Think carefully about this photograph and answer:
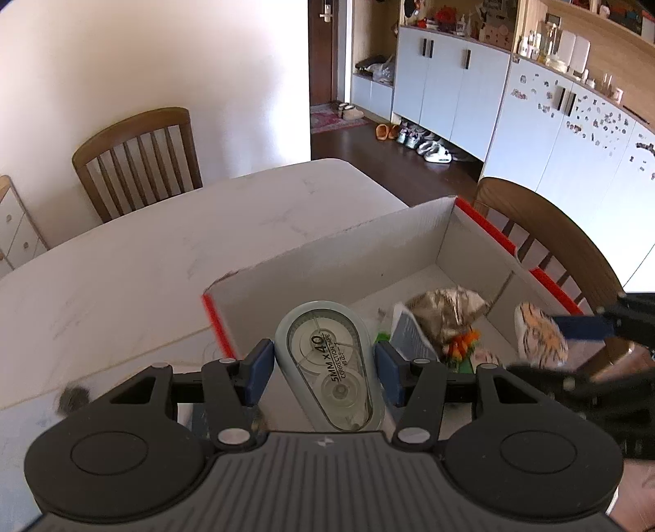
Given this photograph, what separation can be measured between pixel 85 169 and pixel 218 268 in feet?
2.742

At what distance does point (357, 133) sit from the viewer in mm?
2428

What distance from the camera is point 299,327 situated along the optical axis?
0.153 m

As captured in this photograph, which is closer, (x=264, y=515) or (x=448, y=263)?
(x=264, y=515)

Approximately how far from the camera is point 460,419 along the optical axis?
0.247 meters

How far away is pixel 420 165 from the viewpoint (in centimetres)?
208.5

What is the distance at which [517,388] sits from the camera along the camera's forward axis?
0.074 meters

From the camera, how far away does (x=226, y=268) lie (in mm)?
386

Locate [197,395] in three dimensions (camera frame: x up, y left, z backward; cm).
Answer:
(-4.1, 4.2, -9.0)

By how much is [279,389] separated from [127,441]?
24.0 cm

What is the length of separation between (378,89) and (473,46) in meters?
1.081

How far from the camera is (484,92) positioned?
1498 mm

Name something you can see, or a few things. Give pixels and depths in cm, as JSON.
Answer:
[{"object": "open cardboard box", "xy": [328, 250], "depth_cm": 27.2}, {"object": "white table", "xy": [143, 254], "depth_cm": 40.1}, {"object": "grey correction tape dispenser", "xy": [328, 364], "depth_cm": 14.1}]

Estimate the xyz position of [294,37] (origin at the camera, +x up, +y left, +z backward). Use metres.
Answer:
(0.906, 0.117, -0.925)

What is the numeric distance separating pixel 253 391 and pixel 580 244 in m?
0.580

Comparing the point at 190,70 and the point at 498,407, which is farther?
the point at 190,70

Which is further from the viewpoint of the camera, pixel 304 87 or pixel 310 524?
pixel 304 87

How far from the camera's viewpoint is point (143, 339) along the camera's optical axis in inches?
12.26
